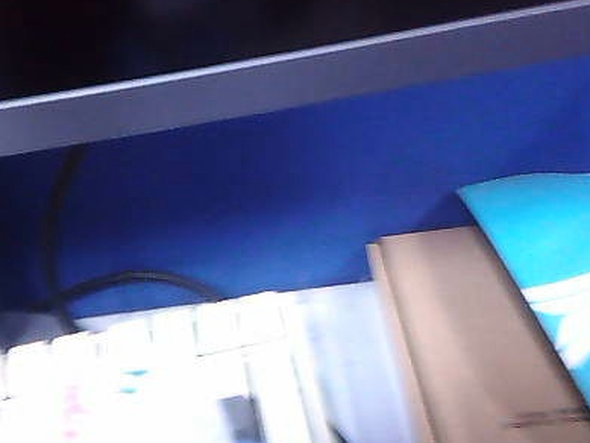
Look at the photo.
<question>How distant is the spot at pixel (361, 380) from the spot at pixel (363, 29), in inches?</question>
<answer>8.1 inches</answer>
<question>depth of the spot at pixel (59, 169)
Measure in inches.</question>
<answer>13.8 inches</answer>
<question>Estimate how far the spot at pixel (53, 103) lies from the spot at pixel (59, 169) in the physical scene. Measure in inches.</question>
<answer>6.6 inches</answer>
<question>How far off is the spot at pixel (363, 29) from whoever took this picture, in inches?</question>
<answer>7.5 inches</answer>
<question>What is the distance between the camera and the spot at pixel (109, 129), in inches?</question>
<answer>7.7 inches</answer>
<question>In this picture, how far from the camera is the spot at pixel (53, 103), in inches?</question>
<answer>7.5 inches</answer>
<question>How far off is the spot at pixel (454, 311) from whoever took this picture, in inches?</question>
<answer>13.3 inches</answer>
